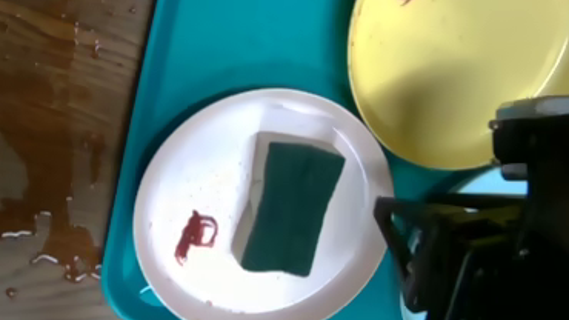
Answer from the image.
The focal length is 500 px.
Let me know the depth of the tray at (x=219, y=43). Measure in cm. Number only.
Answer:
32.9
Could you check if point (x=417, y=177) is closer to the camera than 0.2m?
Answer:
no
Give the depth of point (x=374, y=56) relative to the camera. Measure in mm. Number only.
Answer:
350
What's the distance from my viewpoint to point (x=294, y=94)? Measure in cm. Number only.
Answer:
34.1
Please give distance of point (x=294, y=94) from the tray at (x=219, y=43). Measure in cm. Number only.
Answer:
6.0
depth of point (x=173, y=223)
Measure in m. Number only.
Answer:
0.347
